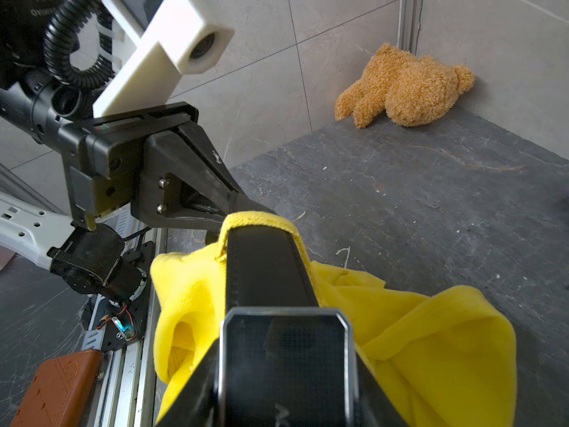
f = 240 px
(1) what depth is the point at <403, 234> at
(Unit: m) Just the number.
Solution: 0.373
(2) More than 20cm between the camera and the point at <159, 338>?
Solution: no
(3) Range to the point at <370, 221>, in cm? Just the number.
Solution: 40.3
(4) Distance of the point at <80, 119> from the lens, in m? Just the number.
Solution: 0.147
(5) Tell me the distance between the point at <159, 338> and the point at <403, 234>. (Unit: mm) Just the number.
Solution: 354
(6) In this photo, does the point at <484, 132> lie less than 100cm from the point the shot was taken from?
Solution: yes
